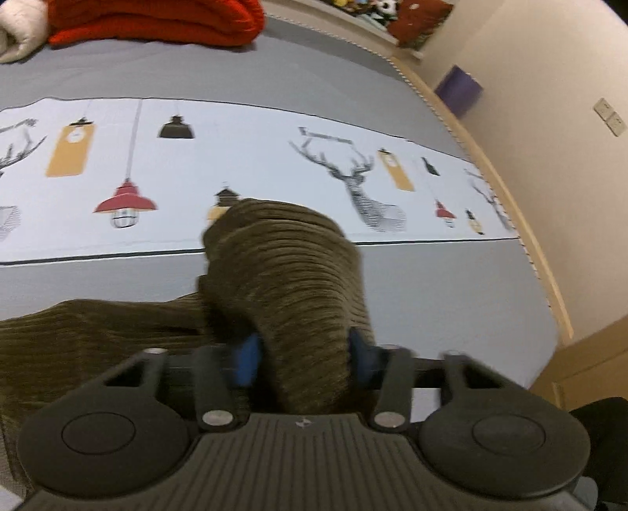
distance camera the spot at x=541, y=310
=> About 630 millimetres from the camera.
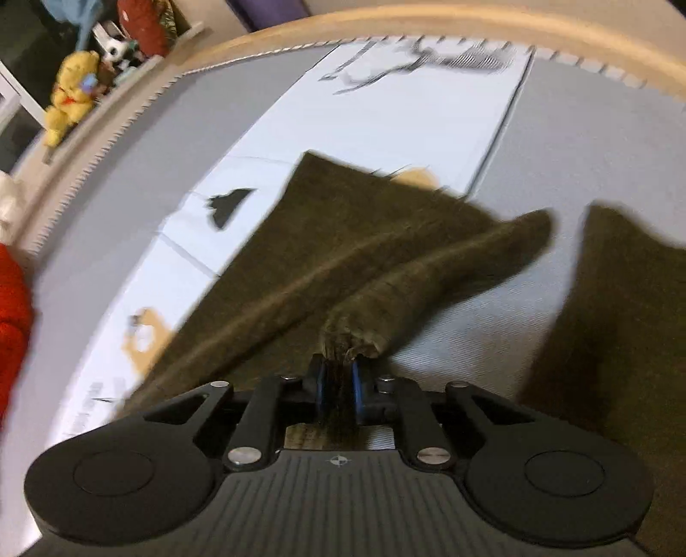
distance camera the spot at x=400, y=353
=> About 164 millimetres from the camera.
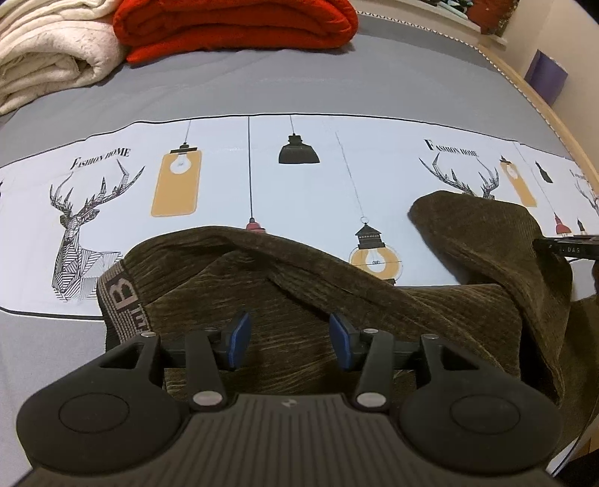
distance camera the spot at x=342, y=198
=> About 339 millimetres from the camera.
